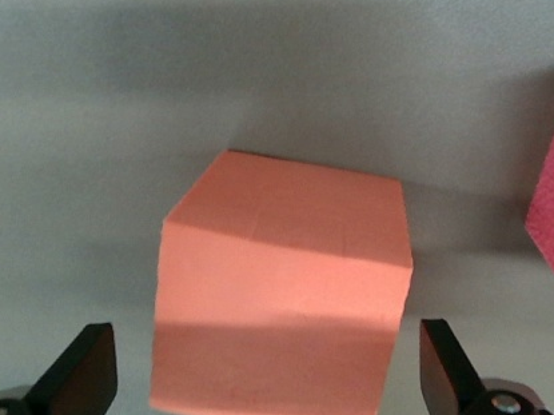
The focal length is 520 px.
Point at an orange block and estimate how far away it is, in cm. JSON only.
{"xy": [286, 272], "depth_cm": 12.4}
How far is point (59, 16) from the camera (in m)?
0.17
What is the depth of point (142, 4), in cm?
16.5
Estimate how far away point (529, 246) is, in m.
0.18
